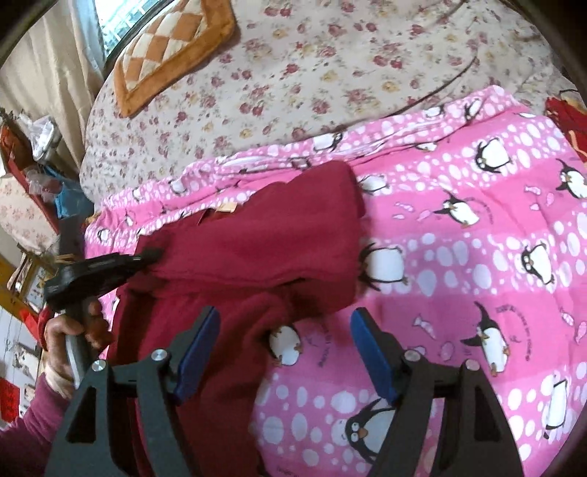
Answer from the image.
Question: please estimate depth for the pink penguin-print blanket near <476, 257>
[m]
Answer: 0.141 meters.

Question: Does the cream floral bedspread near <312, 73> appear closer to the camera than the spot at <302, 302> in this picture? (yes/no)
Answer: No.

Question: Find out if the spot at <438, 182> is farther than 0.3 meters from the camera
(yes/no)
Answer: No.

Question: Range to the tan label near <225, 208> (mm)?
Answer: 365 millimeters.

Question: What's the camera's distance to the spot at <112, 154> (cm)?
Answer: 53.3 centimeters.

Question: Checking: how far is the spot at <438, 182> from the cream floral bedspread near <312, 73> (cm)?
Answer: 26.8 centimeters.

